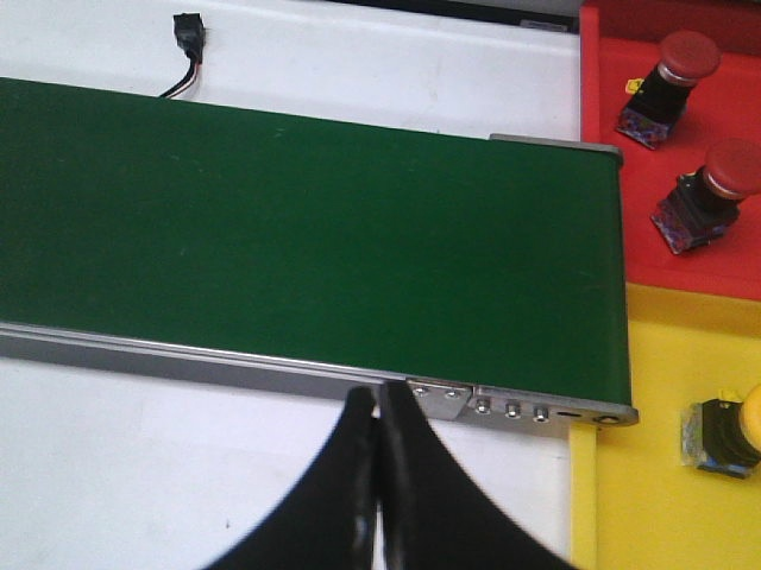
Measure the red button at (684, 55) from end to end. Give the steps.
Physical span: about 3.5 cm
Opposite edges: (661, 55), (719, 55)
Span in the image = 719 - 661 = 58 px
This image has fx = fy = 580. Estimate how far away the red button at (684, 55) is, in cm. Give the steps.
Depth = focal length * physical span / span in the image = 580 * 3.5 / 58 = 35.0 cm
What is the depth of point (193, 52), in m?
0.45
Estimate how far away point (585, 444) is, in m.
0.31
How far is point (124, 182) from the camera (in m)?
0.33
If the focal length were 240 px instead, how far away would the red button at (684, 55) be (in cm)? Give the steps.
Depth = focal length * physical span / span in the image = 240 * 3.5 / 58 = 14.5 cm
